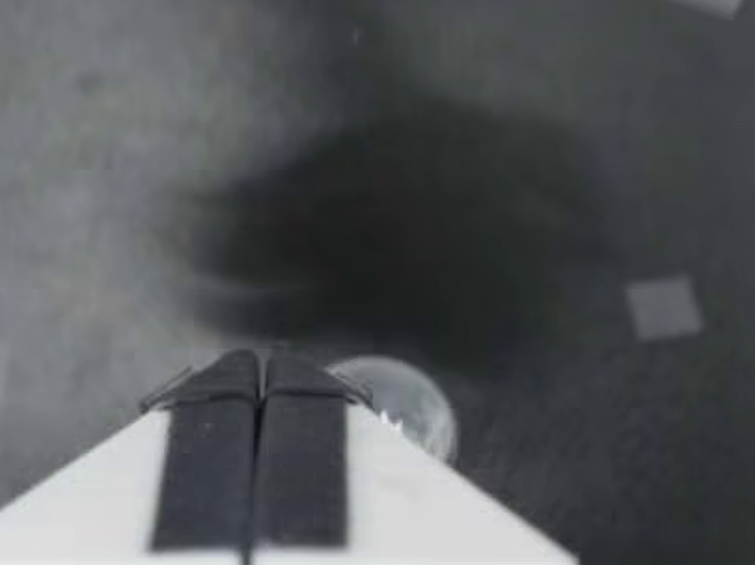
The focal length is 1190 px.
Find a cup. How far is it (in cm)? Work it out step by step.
Position in the image: (407, 409)
Edge pixels: (356, 356), (458, 438)
Apparent size = √((458 − 356)² + (438 − 356)²) = 131 px
Actual size ≈ 4.0 cm
Depth = focal length × actual size ÷ apparent size = 1190 × 4.0 ÷ 131 = 36.3 cm
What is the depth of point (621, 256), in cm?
37.4
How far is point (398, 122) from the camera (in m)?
0.406
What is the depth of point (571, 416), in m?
0.353
